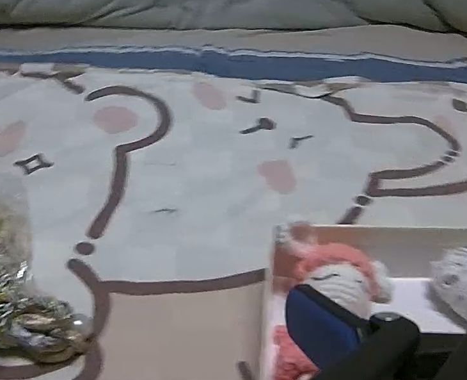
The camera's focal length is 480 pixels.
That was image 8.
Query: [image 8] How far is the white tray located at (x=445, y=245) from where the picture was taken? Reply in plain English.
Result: The camera is separated from the white tray located at (x=445, y=245) by 32.7 centimetres.
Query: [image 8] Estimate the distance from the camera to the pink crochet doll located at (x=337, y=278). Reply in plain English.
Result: The range from the camera to the pink crochet doll located at (x=337, y=278) is 28.2 centimetres.
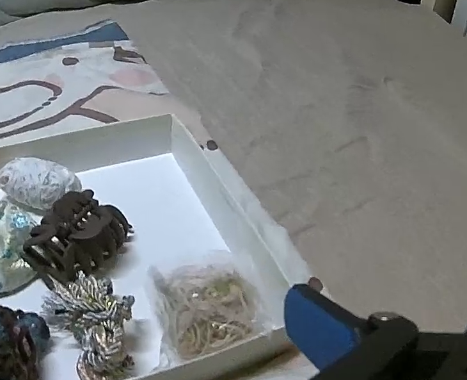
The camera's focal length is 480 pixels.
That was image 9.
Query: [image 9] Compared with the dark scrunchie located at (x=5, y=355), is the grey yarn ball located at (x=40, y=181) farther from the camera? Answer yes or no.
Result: yes
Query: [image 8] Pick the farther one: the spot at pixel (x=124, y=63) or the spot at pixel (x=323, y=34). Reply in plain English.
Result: Of the spot at pixel (x=124, y=63) and the spot at pixel (x=323, y=34), the one with the larger depth is the spot at pixel (x=323, y=34).
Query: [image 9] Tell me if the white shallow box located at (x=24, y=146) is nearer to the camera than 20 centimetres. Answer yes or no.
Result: no
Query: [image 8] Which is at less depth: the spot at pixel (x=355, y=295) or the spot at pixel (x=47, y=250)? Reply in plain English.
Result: Comparing how far the spot at pixel (x=355, y=295) and the spot at pixel (x=47, y=250) are from the camera, the nearer is the spot at pixel (x=355, y=295).
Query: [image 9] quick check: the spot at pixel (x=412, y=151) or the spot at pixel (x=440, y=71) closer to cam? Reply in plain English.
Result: Of the spot at pixel (x=412, y=151) and the spot at pixel (x=440, y=71), the shallower in depth is the spot at pixel (x=412, y=151).
